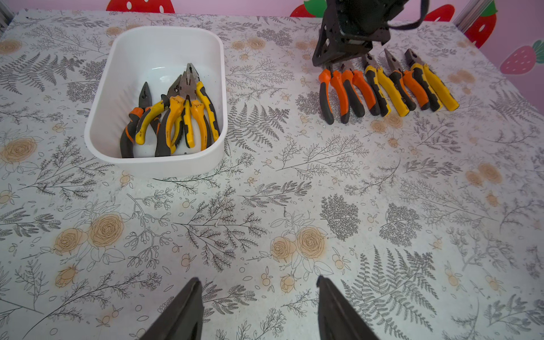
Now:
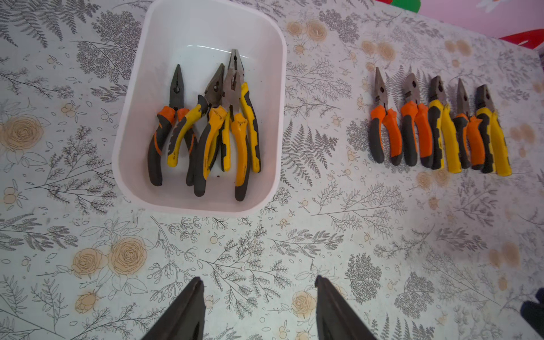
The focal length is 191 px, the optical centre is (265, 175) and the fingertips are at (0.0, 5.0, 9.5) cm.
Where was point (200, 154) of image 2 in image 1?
[162, 128]
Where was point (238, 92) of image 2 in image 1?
[193, 86]
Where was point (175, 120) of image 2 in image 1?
[143, 115]
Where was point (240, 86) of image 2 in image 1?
[195, 83]
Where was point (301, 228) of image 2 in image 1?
[268, 182]
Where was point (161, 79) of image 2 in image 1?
[132, 93]
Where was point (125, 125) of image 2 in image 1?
[93, 118]
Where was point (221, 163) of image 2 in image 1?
[185, 140]
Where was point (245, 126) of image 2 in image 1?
[202, 108]
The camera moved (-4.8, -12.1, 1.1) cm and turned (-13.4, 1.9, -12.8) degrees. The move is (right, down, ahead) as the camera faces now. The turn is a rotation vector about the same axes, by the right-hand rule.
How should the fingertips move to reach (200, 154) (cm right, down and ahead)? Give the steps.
In image 1: (162, 128)
Lens distortion: small
Corrected for the turn = (162, 128) rotated by (13.4, -1.9, 12.8) degrees = (162, 49)
Parallax in y = 49 - 154 = -105 px
Pixels from centre = 49 - 175 = -126 px
Depth = (focal length * move down - pixels from centre * move ahead) / parallax = (191 * (-12.1) - (-126) * 1.1) / (-105) = (-2311.1 - (-138.6)) / (-105) = -2172.5 / (-105) = 20.7 cm
Right of the camera = (x - centre x) * depth / focal length = (200 - 265) * 20.7 / 191 = -7.0 cm
Down from the camera = (y - centre y) * depth / focal length = (154 - 175) * 20.7 / 191 = -2.3 cm
Offset = (right, down, depth) - fingertips = (-7.0, -2.3, 20.7) - (0.0, 5.0, 9.5) = (-7.0, -7.3, 11.2) cm
Between the fingers? no
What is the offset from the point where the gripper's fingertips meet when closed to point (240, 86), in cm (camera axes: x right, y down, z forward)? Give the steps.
In image 1: (195, 83)
Lens distortion: small
Corrected for the turn = (195, 83) rotated by (13.4, -1.9, 12.8) degrees = (207, 1)
Parallax in y = 1 - 86 = -85 px
Pixels from centre = 1 - 175 = -174 px
Depth = (focal length * move down - pixels from centre * move ahead) / parallax = (191 * (-12.1) - (-174) * 1.1) / (-85) = (-2311.1 - (-191.4)) / (-85) = -2119.7 / (-85) = 24.9 cm
Right of the camera ≈ -3.2 cm
Down from the camera ≈ -10.9 cm
Offset = (right, down, depth) - fingertips = (-3.2, -10.9, 24.9) - (0.0, 5.0, 9.5) = (-3.2, -15.9, 15.4) cm
Between the fingers? no
